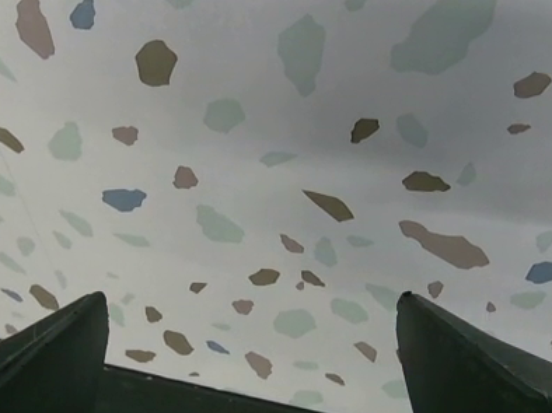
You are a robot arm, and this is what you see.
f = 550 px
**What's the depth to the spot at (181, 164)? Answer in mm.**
187

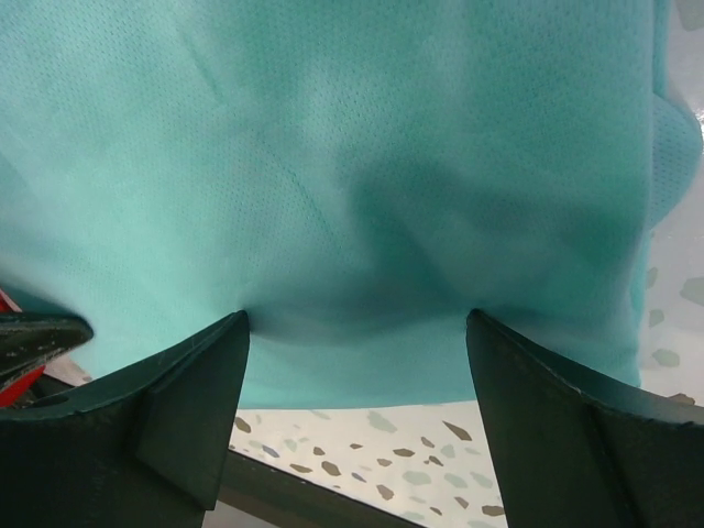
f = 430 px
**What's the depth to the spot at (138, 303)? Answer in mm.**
163

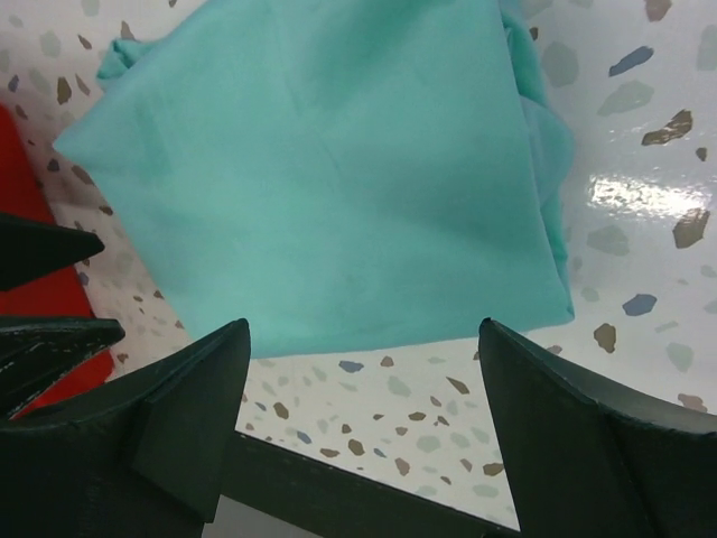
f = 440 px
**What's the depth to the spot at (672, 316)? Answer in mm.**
223

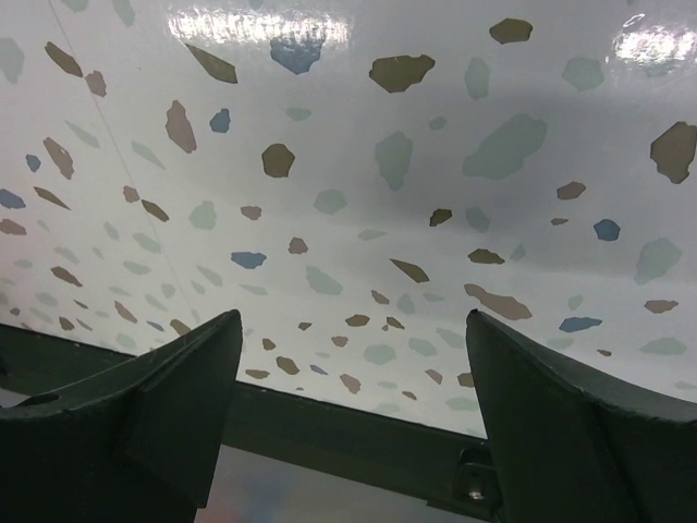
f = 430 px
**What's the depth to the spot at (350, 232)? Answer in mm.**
176

